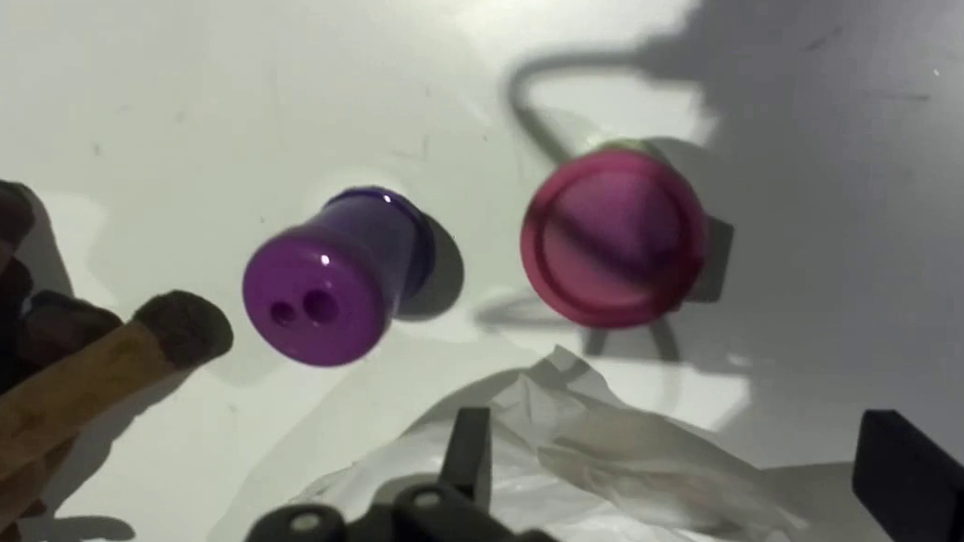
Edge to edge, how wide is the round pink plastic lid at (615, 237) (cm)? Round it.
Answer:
roughly 5 cm
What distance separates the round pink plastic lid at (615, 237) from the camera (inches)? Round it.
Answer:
roughly 7 in
